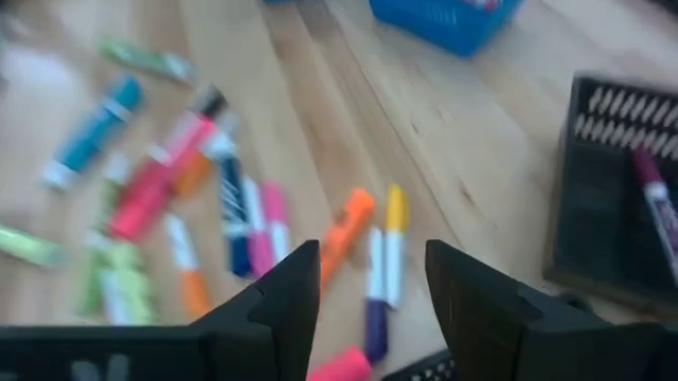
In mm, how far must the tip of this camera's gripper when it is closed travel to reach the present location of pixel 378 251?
129

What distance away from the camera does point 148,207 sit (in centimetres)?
26.6

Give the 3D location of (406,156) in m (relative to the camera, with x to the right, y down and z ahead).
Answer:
(0.055, -0.030, 0.287)

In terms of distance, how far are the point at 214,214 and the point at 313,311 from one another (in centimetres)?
20.5

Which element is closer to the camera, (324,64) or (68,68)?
(324,64)

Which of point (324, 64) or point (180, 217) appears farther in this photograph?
point (324, 64)

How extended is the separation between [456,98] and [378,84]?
74 mm

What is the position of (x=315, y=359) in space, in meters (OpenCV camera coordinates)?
(-0.016, 0.103, 0.212)

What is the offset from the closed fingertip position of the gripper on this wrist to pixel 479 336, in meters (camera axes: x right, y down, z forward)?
(0.019, 0.012, -0.036)

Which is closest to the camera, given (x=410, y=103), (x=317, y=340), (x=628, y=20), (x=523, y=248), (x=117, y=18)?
(x=317, y=340)

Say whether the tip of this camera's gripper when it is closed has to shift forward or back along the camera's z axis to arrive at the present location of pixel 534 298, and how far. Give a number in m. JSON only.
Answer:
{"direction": "back", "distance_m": 0.042}

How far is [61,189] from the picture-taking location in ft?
0.979

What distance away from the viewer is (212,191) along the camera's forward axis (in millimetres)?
284

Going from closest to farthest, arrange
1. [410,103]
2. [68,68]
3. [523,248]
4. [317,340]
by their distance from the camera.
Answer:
[317,340] < [523,248] < [410,103] < [68,68]

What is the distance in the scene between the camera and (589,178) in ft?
0.842

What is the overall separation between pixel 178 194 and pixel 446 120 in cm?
23.6

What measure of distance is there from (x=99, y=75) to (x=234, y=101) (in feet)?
0.570

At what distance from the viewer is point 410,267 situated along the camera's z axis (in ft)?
0.778

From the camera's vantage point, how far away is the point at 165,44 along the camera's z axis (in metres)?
0.399

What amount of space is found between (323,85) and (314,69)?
27 mm

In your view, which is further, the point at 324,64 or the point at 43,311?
the point at 324,64

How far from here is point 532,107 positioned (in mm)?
303

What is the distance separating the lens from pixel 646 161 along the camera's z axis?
0.245 meters

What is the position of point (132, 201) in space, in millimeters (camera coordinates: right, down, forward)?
(-163, 7, 269)

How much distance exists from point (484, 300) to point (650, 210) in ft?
0.747

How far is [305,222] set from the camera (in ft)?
0.860

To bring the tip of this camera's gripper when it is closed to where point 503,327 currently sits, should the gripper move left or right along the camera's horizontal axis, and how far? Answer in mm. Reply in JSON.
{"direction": "right", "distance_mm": 20}
